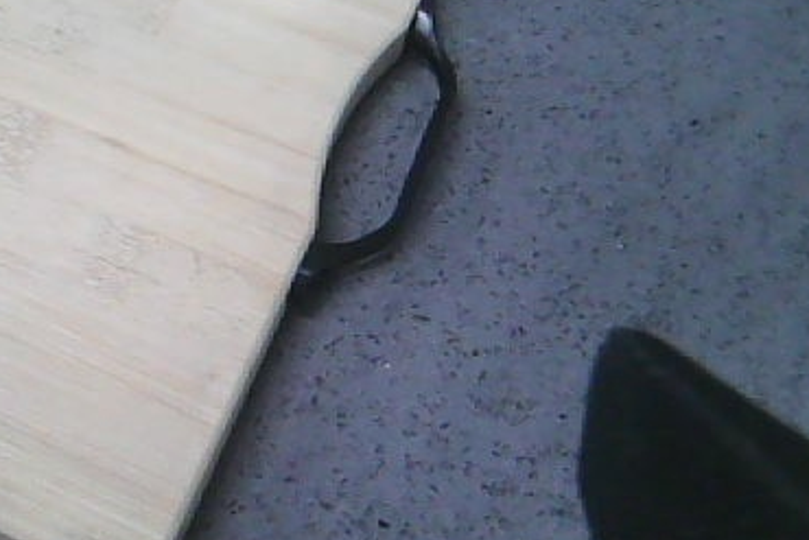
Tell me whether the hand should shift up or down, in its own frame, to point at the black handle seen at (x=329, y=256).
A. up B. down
B.
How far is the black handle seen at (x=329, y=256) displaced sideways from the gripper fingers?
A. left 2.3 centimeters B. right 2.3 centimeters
B.
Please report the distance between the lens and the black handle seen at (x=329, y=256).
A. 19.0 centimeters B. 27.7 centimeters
B.
